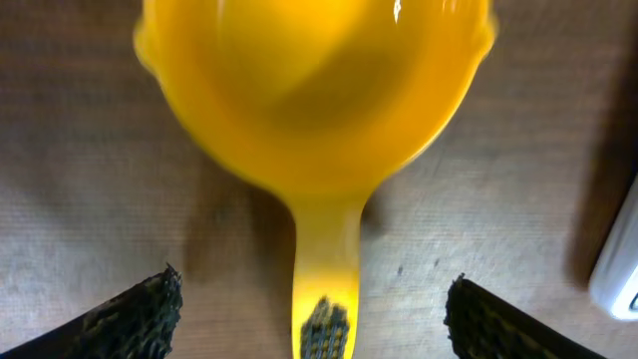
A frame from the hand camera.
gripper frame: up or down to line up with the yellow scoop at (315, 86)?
up

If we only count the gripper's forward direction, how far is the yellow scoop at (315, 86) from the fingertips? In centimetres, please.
2.3 cm

